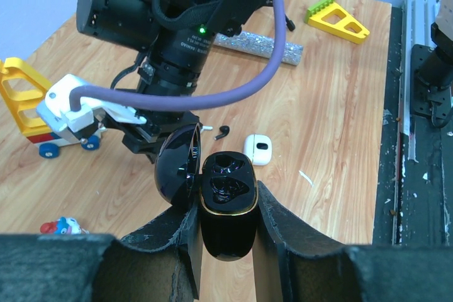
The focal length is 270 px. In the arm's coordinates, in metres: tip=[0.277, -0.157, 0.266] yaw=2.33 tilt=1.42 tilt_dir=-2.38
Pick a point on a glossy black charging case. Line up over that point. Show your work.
Glossy black charging case: at (228, 211)
Going straight down, the gripper lands at: (229, 185)
Gap right in the image ≈ 0.000 m
Gap up in the image ≈ -0.029 m
Image right, in the arm's axes = (cos(yaw), sin(yaw)) = (cos(2.33), sin(2.33)) = (-0.688, 0.725)
Image up, in the arm's axes = (-sin(yaw), cos(yaw)) = (-0.725, -0.688)
Move = gap right * image right + gap up * image up = 0.000 * (-0.688, 0.725) + (-0.029) * (-0.725, -0.688) = (0.021, 0.020) m
Target = tip + move = (0.277, -0.157) + (0.021, 0.020) = (0.298, -0.137) m
Distance to move = sqrt(0.021^2 + 0.020^2) = 0.029 m
Lined up already (within 0.02 m)? 0.029 >= 0.02, so no
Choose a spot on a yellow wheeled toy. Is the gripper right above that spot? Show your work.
Yellow wheeled toy: at (20, 94)
Going straight down, the gripper lands at: (229, 185)
Gap right in the image ≈ -0.276 m
Gap up in the image ≈ 0.181 m
Image right, in the arm's axes = (cos(yaw), sin(yaw)) = (cos(2.33), sin(2.33)) = (-0.688, 0.725)
Image up, in the arm's axes = (-sin(yaw), cos(yaw)) = (-0.725, -0.688)
Move = gap right * image right + gap up * image up = -0.276 * (-0.688, 0.725) + 0.181 * (-0.725, -0.688) = (0.059, -0.325) m
Target = tip + move = (0.277, -0.157) + (0.059, -0.325) = (0.336, -0.482) m
Distance to move = sqrt(0.059^2 + (-0.325)^2) = 0.330 m
Lined up (within 0.02 m)? 0.330 >= 0.02, so no
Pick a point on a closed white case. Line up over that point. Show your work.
Closed white case: at (257, 149)
Going straight down, the gripper lands at: (229, 185)
Gap right in the image ≈ 0.036 m
Gap up in the image ≈ 0.164 m
Image right, in the arm's axes = (cos(yaw), sin(yaw)) = (cos(2.33), sin(2.33)) = (-0.688, 0.725)
Image up, in the arm's axes = (-sin(yaw), cos(yaw)) = (-0.725, -0.688)
Move = gap right * image right + gap up * image up = 0.036 * (-0.688, 0.725) + 0.164 * (-0.725, -0.688) = (-0.144, -0.087) m
Target = tip + move = (0.277, -0.157) + (-0.144, -0.087) = (0.133, -0.244) m
Distance to move = sqrt((-0.144)^2 + (-0.087)^2) = 0.168 m
Lined up already (within 0.02 m)? 0.168 >= 0.02, so no
